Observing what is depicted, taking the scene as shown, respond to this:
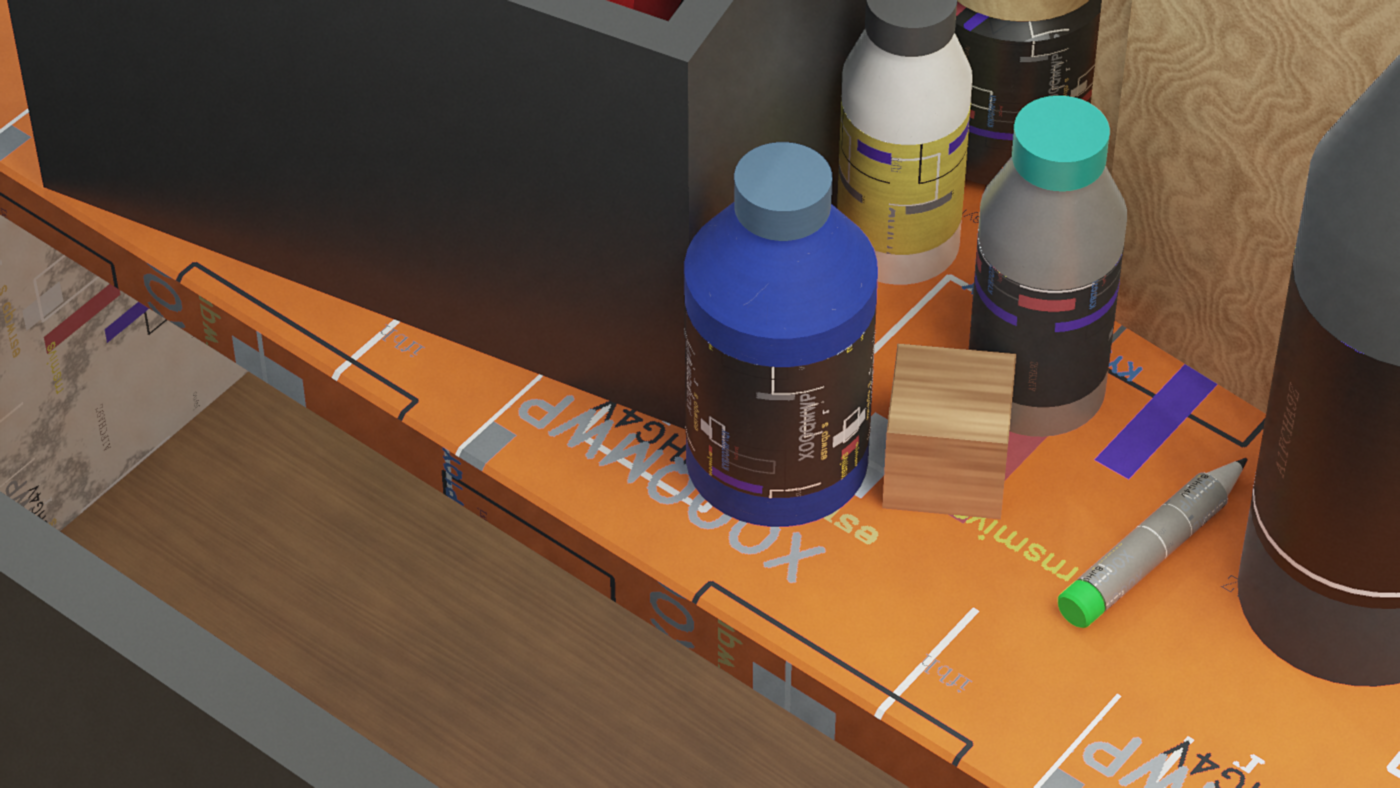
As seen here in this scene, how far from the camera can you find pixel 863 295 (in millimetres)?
1132

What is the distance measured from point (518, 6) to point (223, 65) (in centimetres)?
13.6

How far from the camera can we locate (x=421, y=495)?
2.302 m

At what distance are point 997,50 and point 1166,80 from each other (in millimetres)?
95

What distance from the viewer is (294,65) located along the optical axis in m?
1.181

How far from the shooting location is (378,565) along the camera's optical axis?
2264 mm

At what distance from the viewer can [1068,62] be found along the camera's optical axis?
49.15 inches

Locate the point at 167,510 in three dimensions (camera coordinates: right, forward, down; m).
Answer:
(-0.338, 2.294, 0.074)

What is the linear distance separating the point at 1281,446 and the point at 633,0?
33.0 cm

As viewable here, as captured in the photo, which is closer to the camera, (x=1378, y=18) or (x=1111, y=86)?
(x=1378, y=18)

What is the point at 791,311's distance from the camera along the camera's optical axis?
1120 mm

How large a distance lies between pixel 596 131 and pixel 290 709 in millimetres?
256

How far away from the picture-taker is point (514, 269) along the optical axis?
3.944ft

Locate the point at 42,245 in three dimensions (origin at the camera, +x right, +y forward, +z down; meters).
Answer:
(-0.386, 2.122, -0.087)

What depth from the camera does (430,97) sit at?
3.806 feet

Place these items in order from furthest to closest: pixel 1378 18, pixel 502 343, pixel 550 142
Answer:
pixel 502 343
pixel 550 142
pixel 1378 18

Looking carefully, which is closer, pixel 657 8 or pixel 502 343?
pixel 502 343
